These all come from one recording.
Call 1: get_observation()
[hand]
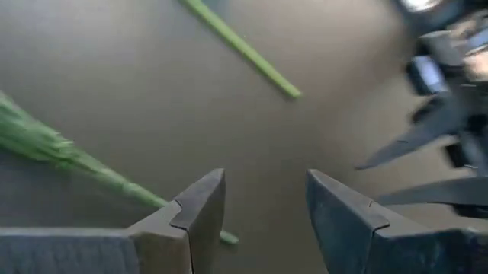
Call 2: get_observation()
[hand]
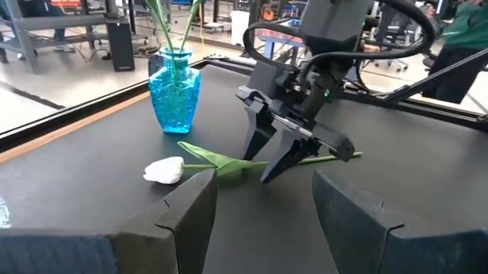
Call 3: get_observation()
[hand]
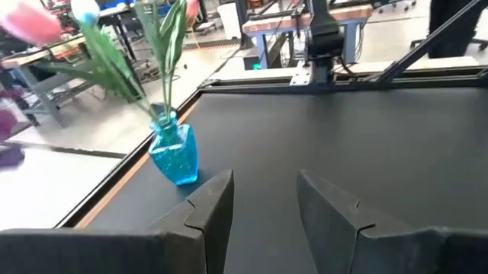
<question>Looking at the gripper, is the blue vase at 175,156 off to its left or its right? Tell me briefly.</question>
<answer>Left for the blue vase at 175,156.</answer>
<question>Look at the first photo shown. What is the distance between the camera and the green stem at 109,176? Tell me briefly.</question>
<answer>I'd estimate 142 mm.</answer>
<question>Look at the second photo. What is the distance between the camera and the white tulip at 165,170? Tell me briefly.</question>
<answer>That's 301 mm.</answer>
